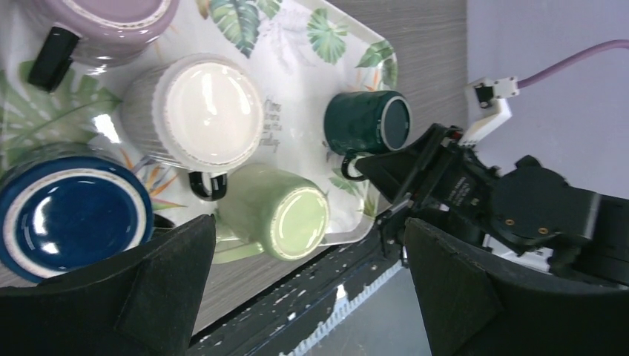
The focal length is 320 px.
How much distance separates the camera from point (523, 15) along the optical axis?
2.015ft

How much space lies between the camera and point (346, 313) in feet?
1.721

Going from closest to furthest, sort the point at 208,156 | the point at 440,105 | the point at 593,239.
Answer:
the point at 208,156
the point at 593,239
the point at 440,105

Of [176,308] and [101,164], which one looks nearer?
[176,308]

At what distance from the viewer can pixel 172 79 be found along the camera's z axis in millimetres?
205

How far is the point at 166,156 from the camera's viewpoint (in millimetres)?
225

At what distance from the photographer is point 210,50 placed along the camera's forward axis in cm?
31.2

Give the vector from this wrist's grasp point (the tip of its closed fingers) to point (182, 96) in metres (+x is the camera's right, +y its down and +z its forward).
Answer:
(-0.084, -0.073, 0.060)

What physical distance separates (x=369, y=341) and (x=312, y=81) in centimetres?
46.8

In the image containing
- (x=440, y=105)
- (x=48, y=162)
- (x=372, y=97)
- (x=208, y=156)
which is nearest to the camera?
(x=48, y=162)

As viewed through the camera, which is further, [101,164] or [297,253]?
[297,253]

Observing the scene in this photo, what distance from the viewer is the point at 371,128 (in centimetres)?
36.8

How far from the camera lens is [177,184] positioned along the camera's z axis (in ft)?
1.016

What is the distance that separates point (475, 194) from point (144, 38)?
0.312 meters

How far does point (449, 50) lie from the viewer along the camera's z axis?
637mm

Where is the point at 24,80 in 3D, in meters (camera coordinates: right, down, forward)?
(-0.209, -0.072, 0.228)

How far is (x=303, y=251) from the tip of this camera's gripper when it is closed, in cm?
17.3

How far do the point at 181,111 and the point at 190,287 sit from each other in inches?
5.19

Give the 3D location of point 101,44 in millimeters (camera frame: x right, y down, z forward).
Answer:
(-132, -84, 197)

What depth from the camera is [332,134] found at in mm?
421

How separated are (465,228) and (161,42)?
18.96 inches

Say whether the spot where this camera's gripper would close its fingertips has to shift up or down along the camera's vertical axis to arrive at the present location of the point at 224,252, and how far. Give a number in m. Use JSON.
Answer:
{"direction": "down", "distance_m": 0.049}

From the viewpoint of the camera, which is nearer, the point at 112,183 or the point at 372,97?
the point at 112,183

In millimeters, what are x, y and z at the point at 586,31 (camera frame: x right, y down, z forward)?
(480, -262, 559)

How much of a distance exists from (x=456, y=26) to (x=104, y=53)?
64.9cm

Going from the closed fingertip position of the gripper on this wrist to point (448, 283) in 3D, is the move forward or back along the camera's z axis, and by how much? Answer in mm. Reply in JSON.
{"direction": "back", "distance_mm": 50}

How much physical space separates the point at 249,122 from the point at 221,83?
0.035 meters
